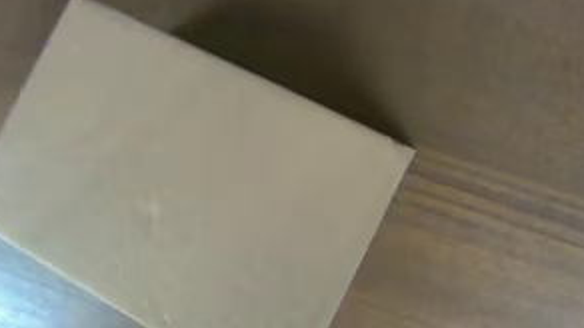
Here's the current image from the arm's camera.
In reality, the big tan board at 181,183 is 13.4 centimeters wide.
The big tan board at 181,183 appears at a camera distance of 32.6 centimeters.
